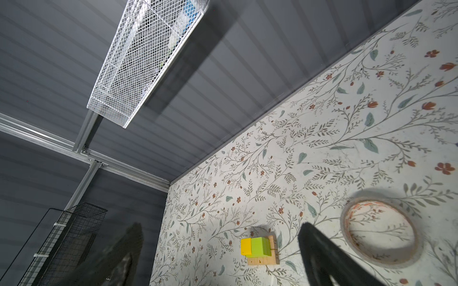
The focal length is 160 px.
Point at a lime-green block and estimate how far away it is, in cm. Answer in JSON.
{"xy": [260, 242], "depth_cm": 33.9}
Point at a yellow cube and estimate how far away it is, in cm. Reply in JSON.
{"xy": [245, 242], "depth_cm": 36.4}
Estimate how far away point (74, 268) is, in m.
0.494
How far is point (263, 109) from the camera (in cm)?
60.1
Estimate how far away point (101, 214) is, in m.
0.617
